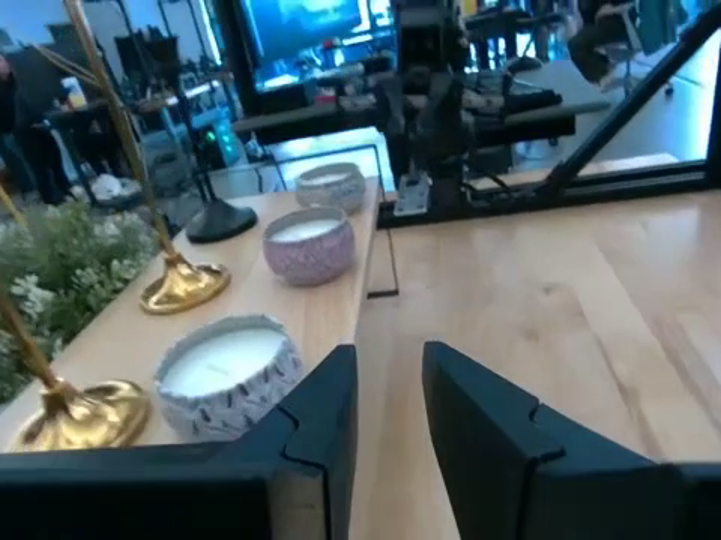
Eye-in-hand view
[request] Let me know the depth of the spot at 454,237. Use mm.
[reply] 691
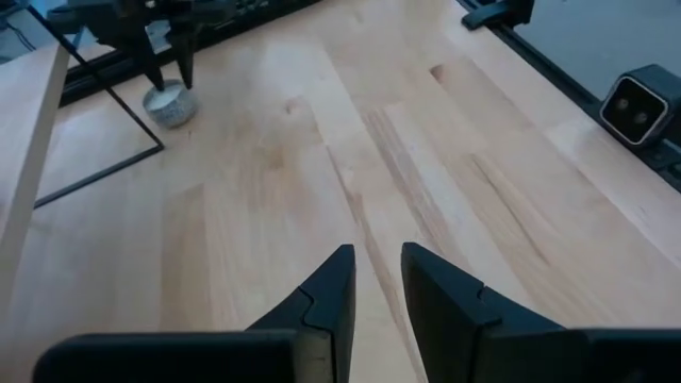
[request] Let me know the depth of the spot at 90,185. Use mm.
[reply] 417
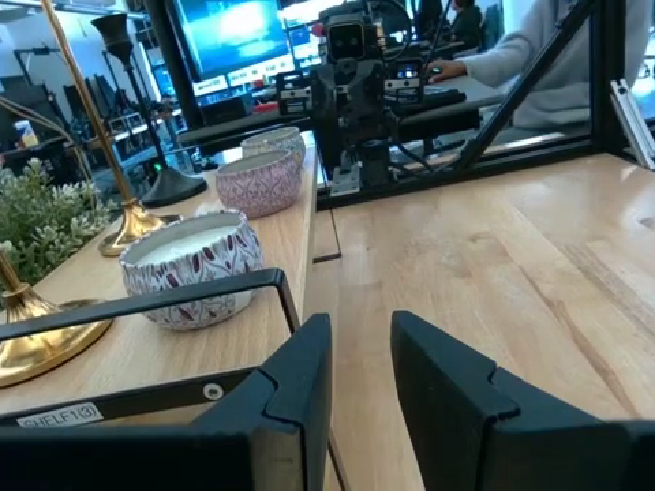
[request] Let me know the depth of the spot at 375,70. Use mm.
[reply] 529
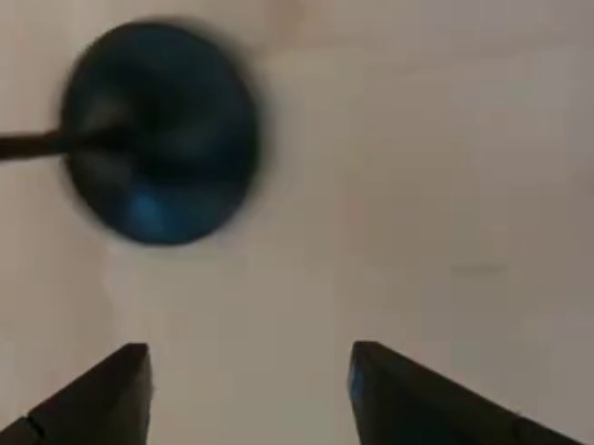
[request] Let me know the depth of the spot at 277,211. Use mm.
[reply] 179
